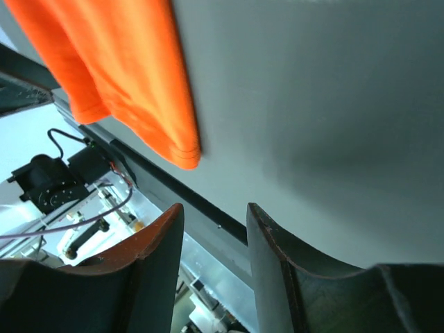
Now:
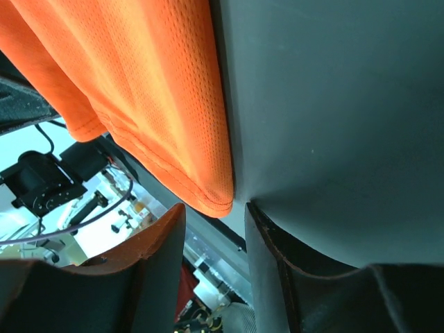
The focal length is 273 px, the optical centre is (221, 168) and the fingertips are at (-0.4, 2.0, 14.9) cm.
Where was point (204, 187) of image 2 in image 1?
[176, 139]
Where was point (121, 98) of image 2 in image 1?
[120, 73]
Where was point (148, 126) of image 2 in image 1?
[139, 95]
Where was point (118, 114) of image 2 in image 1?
[117, 90]
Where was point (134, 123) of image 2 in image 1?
[129, 96]
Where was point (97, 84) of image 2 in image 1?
[103, 64]
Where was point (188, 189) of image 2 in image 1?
[165, 144]
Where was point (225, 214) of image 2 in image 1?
[193, 164]
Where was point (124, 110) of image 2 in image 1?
[122, 86]
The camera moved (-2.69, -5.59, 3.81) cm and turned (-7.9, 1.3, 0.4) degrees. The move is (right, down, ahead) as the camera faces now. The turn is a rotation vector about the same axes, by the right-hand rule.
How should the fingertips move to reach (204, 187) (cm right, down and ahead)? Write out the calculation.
Match in image 1: (176, 139)
Lens distortion: small
Without the rotation = (176, 139) rotated by (7.9, -1.3, -0.4) degrees = (168, 100)
Disparity in y = 100 - 187 = -87 px
Pixels from centre = 100 - 168 = -68 px
Depth = (focal length × move down - pixels from centre × move ahead) / disparity = (273 × (-5.59) - (-68) × 3.81) / (-87) = (-1526.07 - (-259.08)) / (-87) = -1266.99 / (-87) = 14.6 cm
Right of the camera = (x - centre x) × depth / focal length = (204 - 221) × 14.6 / 273 = -0.9 cm
Down from the camera = (y - centre y) × depth / focal length = (187 - 168) × 14.6 / 273 = 1.0 cm
Offset = (right, down, depth) - fingertips = (-0.9, 1.0, 14.6) - (-0.4, 2.0, 14.9) = (-0.5, -1.0, -0.3) cm
Between the fingers? maybe
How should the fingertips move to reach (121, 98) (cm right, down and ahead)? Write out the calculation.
Match in image 1: (120, 73)
Lens distortion: small
Without the rotation = (120, 73) rotated by (7.9, -1.3, -0.4) degrees = (106, 28)
Disparity in y = 28 - 98 = -70 px
Pixels from centre = 28 - 168 = -140 px
Depth = (focal length × move down - pixels from centre × move ahead) / disparity = (273 × (-5.59) - (-140) × 3.81) / (-70) = (-1526.07 - (-533.4)) / (-70) = -992.67 / (-70) = 14.2 cm
Right of the camera = (x - centre x) × depth / focal length = (121 - 221) × 14.2 / 273 = -5.2 cm
Down from the camera = (y - centre y) × depth / focal length = (98 - 168) × 14.2 / 273 = -3.6 cm
Offset = (right, down, depth) - fingertips = (-5.2, -3.6, 14.2) - (-0.4, 2.0, 14.9) = (-4.8, -5.6, -0.7) cm
Between the fingers? no
